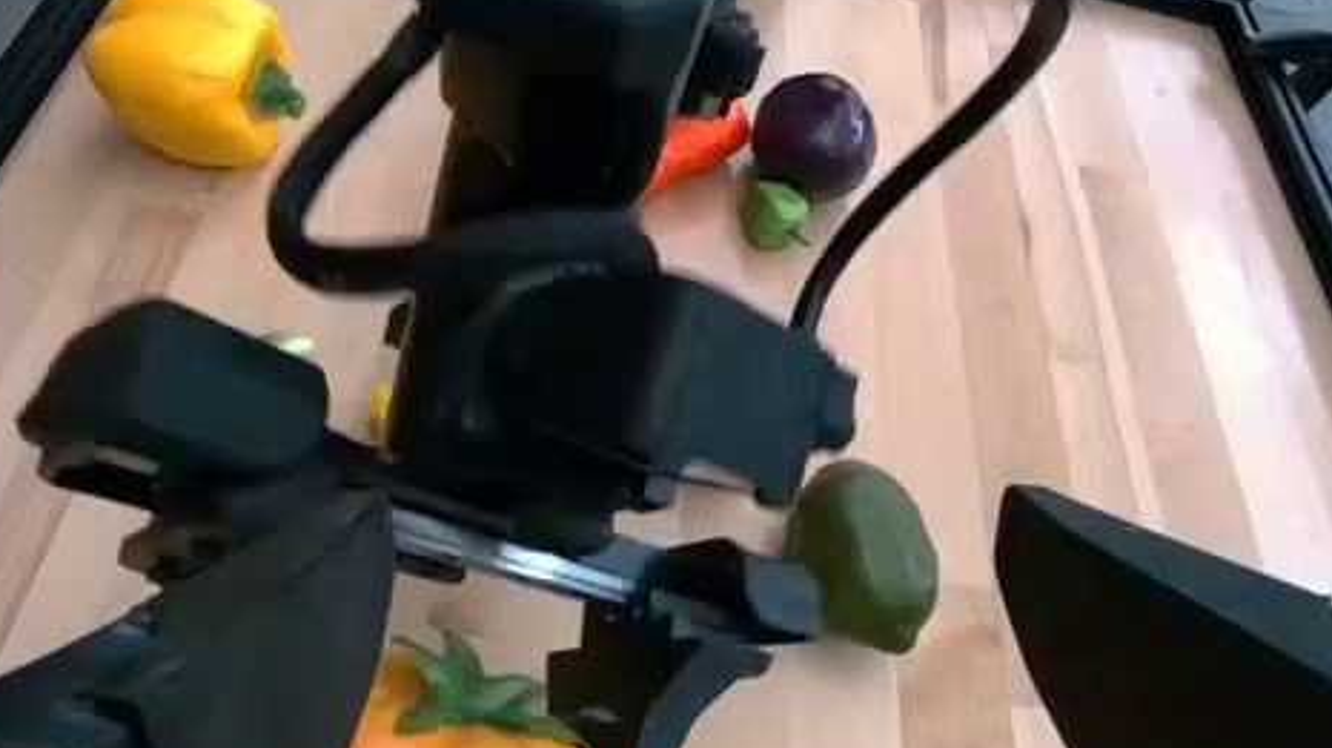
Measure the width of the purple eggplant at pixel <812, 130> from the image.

6.5 cm

